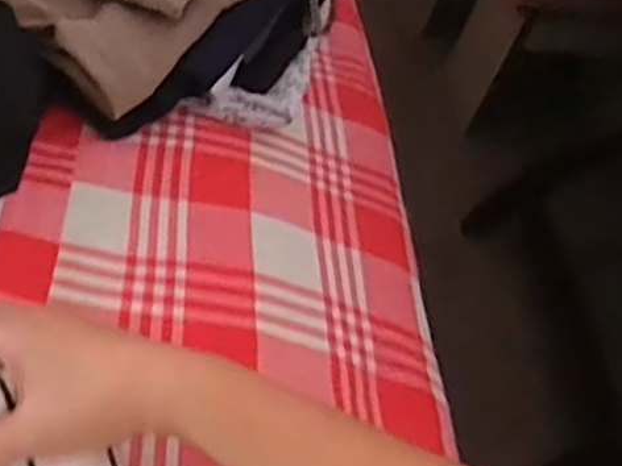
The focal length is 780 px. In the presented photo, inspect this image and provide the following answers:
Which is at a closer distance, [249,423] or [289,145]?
[249,423]

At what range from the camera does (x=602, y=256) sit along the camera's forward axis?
1196mm

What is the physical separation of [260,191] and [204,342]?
15.1 cm

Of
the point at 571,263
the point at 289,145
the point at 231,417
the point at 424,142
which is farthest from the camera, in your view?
the point at 424,142

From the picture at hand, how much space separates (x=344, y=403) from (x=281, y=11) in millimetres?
344

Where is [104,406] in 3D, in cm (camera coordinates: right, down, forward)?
(-9.5, 8.0, 34.9)

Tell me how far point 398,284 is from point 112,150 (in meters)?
0.24

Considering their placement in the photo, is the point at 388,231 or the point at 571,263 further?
the point at 571,263

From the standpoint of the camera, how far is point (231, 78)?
0.64 metres

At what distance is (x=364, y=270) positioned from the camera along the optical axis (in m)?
0.61

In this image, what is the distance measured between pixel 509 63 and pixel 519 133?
0.381ft

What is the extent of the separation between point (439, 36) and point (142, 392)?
54.56 inches

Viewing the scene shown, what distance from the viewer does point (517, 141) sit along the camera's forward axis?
4.508 feet

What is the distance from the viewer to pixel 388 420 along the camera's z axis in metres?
0.53

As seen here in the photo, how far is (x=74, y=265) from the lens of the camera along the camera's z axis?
1.646 ft

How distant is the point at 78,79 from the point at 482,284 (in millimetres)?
875

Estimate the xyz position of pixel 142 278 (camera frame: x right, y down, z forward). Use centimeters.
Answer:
(-11.2, 3.0, 50.8)

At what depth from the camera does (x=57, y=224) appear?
1.704 ft

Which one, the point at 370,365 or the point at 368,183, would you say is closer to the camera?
the point at 370,365

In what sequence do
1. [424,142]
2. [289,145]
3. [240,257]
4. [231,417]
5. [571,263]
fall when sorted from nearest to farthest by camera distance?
[231,417] < [240,257] < [289,145] < [571,263] < [424,142]

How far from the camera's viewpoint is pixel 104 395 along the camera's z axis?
34.9 cm

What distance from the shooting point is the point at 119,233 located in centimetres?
53.0

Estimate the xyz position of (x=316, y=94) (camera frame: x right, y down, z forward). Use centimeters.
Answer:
(0.2, -12.8, 72.9)
